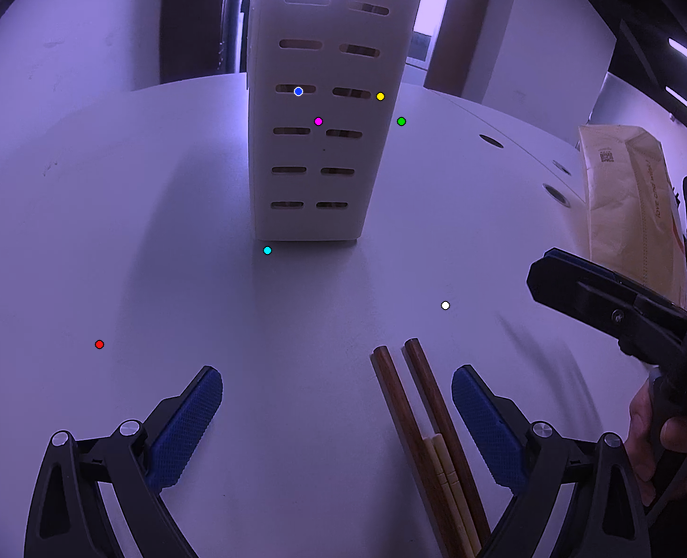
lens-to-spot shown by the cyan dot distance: 7.3 inches
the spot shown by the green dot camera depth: 16.8 inches
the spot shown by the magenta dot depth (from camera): 5.1 inches
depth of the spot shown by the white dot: 7.1 inches
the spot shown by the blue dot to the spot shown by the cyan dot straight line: 4.1 inches
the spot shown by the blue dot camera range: 4.5 inches
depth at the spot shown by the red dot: 4.6 inches
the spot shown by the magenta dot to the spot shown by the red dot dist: 6.7 inches
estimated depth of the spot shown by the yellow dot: 4.9 inches
